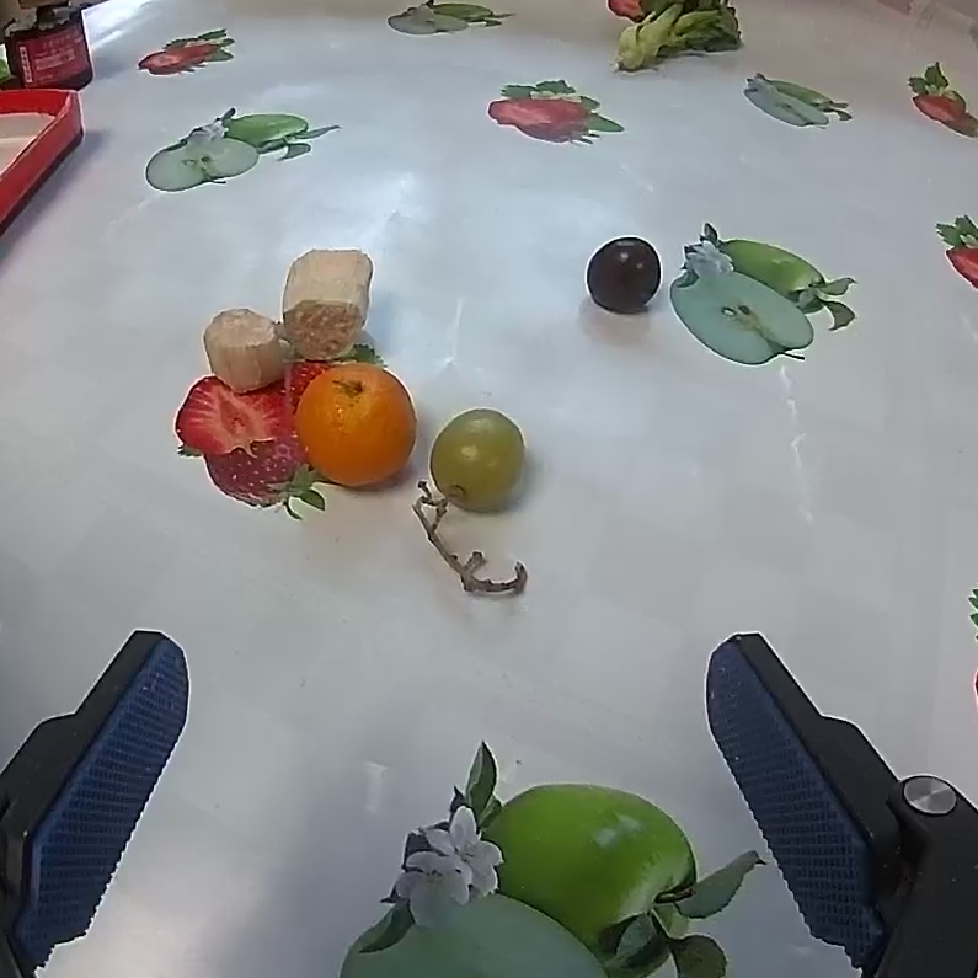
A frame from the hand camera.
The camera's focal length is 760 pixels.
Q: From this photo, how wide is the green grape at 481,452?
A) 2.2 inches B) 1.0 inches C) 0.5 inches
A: B
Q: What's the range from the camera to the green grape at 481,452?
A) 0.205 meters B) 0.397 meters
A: A
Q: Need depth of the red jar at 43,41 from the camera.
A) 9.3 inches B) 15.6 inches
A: B
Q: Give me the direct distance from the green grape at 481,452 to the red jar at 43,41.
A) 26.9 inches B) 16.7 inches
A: B
